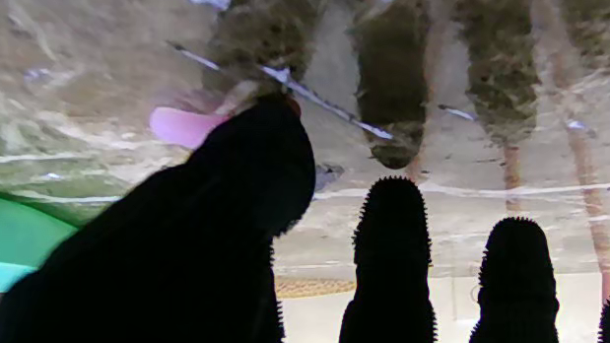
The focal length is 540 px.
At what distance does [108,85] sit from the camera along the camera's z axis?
110mm

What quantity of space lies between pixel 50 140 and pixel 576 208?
0.169 m

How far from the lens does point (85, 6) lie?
0.277 feet

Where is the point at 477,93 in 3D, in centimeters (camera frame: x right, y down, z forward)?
(3.5, -1.6, 10.5)

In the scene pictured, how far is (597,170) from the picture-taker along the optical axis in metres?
0.147

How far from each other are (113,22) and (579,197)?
0.154 meters

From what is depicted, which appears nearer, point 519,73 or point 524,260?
point 519,73

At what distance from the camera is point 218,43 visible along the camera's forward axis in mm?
93

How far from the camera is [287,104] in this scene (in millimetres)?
113

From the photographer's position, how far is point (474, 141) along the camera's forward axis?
12.9cm

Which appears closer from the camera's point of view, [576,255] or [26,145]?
[26,145]

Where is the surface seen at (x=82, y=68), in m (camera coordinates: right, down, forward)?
(-0.040, -0.019, 0.103)

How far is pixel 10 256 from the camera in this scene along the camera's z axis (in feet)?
0.607

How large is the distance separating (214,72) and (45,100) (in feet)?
0.131

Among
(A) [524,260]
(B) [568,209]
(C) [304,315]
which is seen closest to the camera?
(A) [524,260]

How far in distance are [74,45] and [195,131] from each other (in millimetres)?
40

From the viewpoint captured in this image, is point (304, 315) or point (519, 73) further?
point (304, 315)

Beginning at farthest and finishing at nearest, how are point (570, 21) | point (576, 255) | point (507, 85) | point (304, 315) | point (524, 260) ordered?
point (304, 315) > point (576, 255) > point (524, 260) > point (507, 85) > point (570, 21)

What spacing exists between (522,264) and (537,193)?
4.9 cm

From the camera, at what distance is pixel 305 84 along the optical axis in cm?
10.5

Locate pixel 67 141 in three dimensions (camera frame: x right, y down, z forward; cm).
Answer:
(-5.9, -0.7, 14.0)

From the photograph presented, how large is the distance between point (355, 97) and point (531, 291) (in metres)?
0.065

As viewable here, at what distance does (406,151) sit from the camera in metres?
0.138
